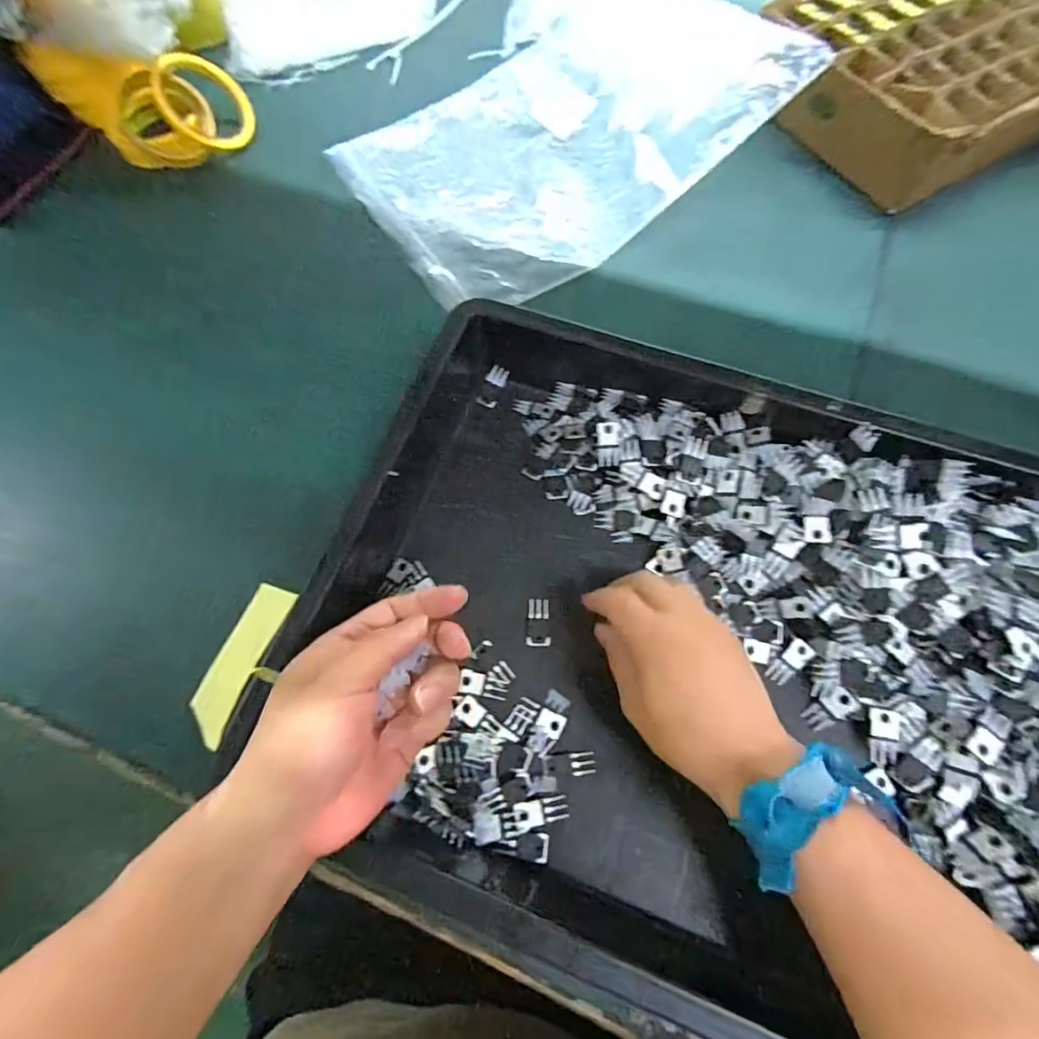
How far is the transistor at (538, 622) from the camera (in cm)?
37.2
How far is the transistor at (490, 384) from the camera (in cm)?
43.3
